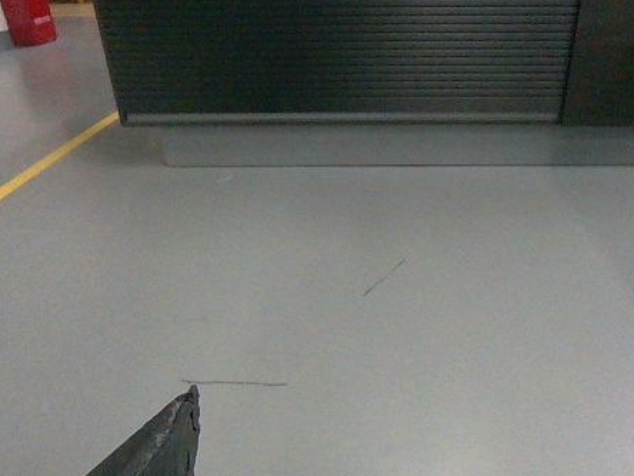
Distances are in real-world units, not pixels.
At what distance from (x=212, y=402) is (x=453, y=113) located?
1129 millimetres

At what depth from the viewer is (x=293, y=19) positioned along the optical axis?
5.334 feet

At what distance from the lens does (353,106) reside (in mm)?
1705

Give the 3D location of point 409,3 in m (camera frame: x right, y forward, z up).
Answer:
(0.251, 1.574, 0.630)

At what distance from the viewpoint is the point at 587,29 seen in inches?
60.59

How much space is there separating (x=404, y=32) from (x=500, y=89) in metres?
0.317

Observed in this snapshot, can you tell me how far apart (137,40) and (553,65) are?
1169 millimetres

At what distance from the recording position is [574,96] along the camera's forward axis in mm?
1616

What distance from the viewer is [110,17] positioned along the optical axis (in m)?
1.688

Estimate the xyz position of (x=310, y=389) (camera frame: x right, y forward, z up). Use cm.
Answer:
(-1.0, 95.0, -25.3)

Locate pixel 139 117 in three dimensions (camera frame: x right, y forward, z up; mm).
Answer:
(-525, 1804, 355)

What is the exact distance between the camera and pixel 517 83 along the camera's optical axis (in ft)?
5.339

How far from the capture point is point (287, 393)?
3.095 ft

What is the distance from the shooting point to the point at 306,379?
3.194 ft

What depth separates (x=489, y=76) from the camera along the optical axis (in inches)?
64.04
